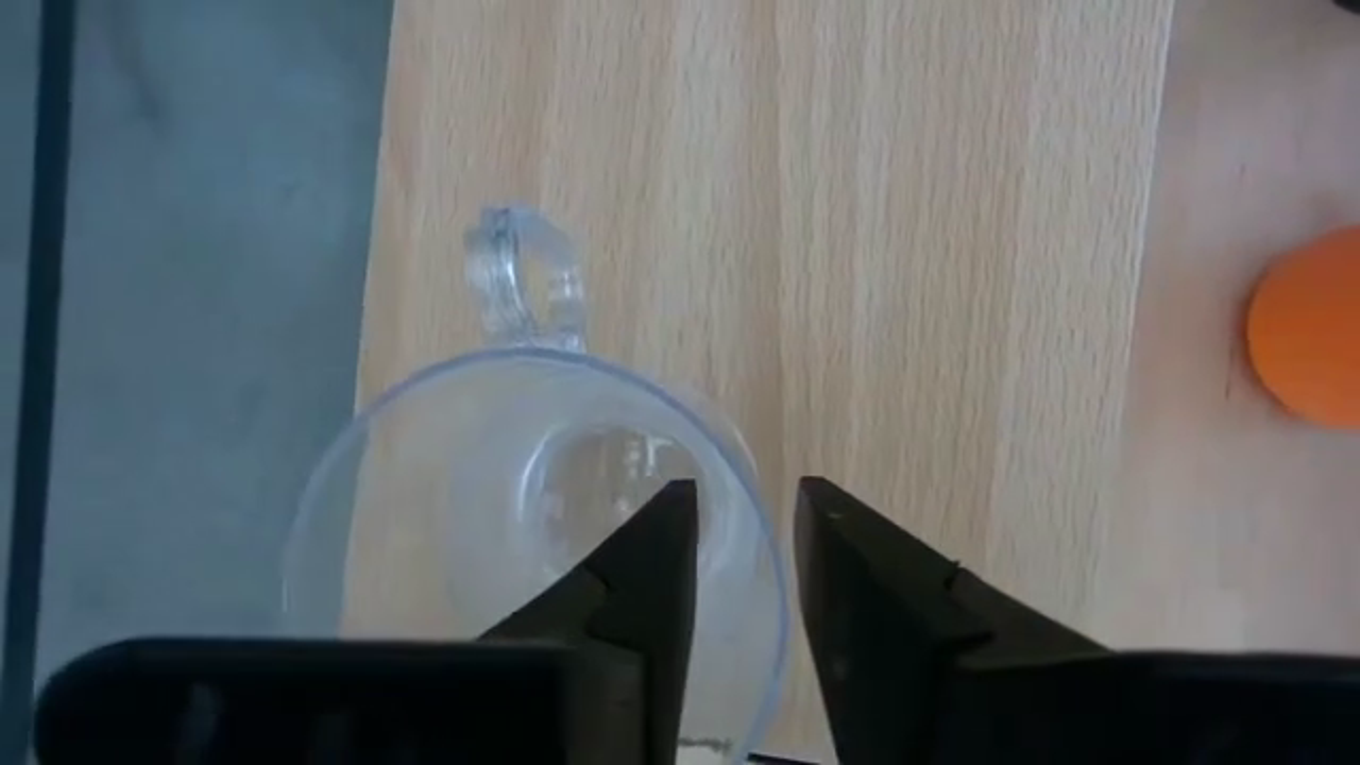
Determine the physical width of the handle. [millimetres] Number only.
32
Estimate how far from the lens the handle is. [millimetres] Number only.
183
